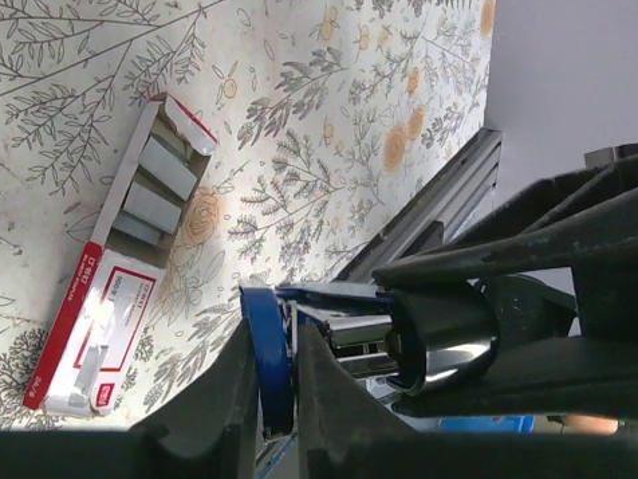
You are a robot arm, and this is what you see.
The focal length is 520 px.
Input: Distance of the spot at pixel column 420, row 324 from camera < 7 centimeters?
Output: no
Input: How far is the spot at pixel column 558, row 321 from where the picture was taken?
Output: about 40.9 centimeters
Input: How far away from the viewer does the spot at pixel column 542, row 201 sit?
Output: about 17.4 centimeters
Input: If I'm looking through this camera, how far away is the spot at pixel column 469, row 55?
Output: about 53.1 centimeters
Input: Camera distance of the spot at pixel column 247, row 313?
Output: about 12.5 centimeters
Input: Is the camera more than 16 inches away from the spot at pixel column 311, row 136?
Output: no
